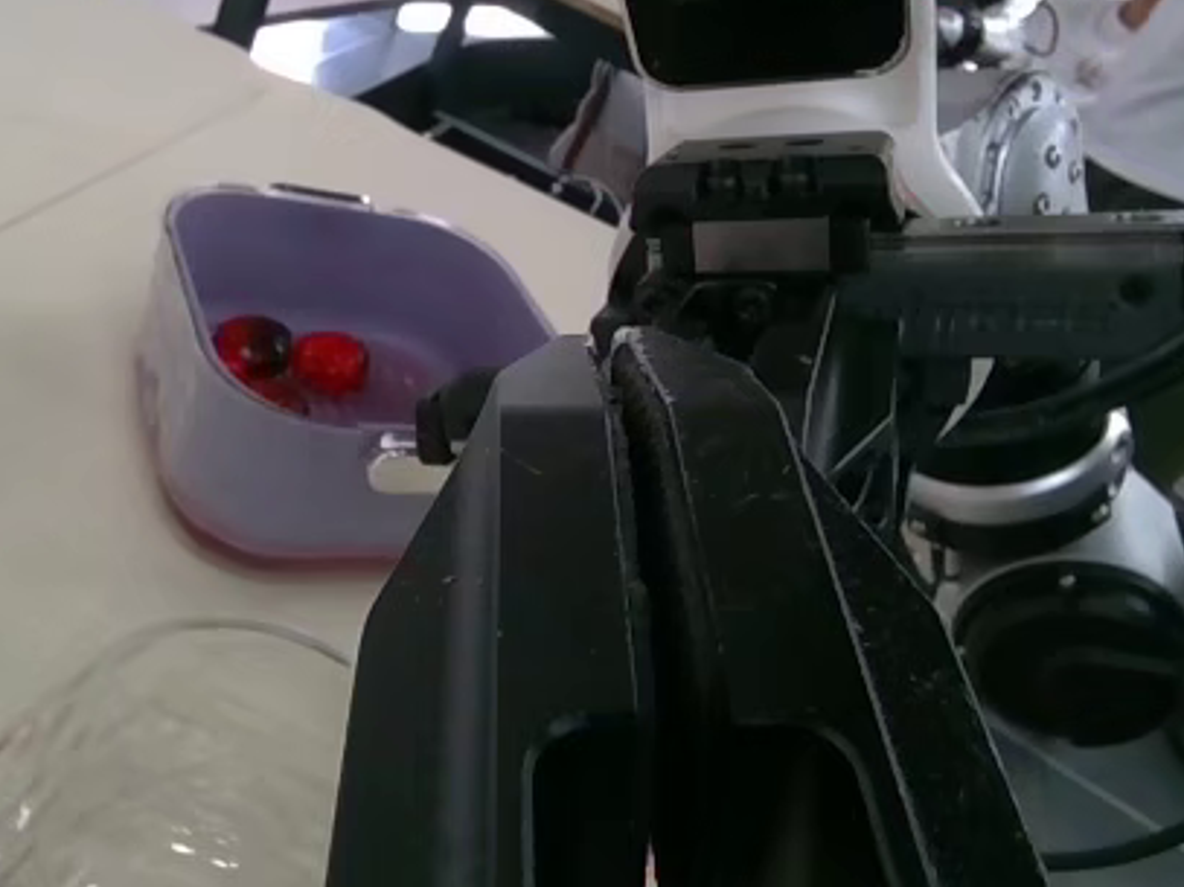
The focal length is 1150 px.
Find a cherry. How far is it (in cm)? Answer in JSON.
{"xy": [327, 359], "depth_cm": 45.5}
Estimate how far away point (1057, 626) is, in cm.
30.6
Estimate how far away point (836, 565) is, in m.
0.064
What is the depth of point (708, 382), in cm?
7.8
